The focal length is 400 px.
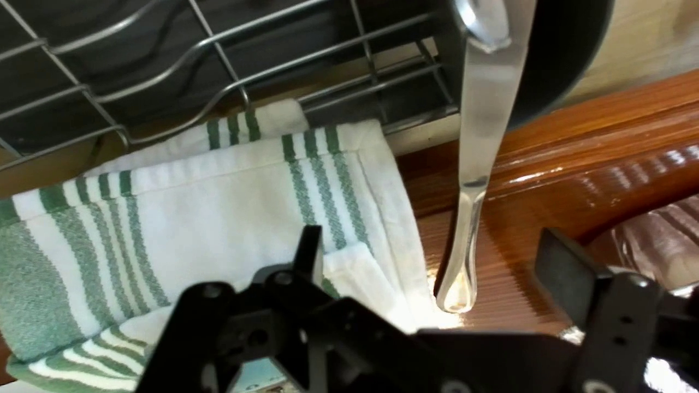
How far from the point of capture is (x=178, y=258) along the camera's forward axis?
8.45 inches

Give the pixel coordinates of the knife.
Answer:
(480, 142)

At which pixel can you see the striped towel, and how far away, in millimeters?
(218, 219), 212 millimeters

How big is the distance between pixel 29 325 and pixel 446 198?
0.244 metres

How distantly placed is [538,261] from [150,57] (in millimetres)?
242

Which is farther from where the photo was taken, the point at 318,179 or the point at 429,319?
the point at 429,319

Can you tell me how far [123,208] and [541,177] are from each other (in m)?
0.222

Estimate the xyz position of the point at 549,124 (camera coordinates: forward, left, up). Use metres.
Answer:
(0.208, -0.103, 0.038)

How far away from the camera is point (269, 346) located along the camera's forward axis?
0.115 metres

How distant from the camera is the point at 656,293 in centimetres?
10.9

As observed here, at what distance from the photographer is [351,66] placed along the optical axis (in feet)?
0.862

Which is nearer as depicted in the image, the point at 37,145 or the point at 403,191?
the point at 403,191

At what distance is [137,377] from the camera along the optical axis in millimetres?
253

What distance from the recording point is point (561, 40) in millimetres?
162

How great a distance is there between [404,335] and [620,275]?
76 mm

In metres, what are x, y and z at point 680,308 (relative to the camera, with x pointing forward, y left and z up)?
(0.111, -0.091, -0.031)

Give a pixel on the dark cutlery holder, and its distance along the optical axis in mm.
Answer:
(562, 70), 166 mm

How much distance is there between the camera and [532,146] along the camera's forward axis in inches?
8.15

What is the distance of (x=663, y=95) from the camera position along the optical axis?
0.204 metres

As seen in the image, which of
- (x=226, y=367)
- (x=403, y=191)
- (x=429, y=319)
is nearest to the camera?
(x=226, y=367)
